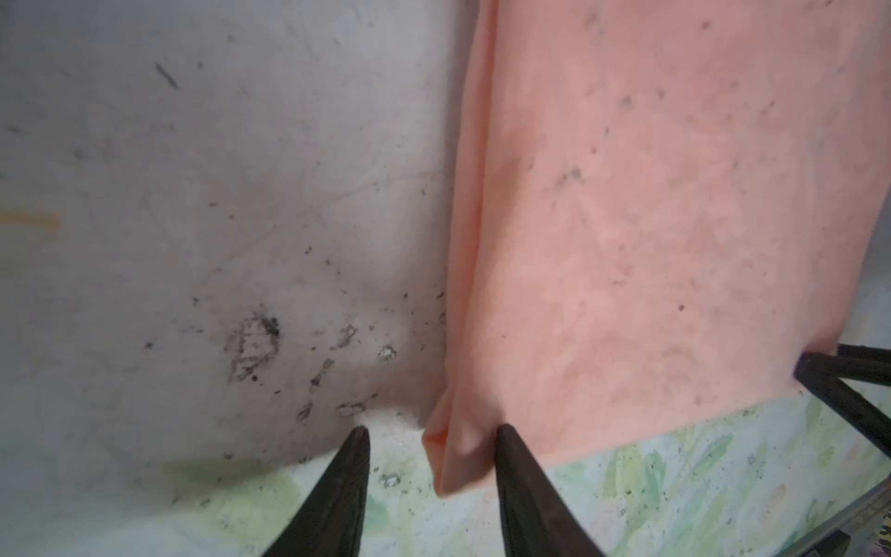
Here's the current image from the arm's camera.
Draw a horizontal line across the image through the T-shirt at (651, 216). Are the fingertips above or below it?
Below
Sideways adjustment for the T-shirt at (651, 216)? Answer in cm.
Right by 7.1 centimeters
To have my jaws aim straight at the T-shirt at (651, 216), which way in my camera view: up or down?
Up
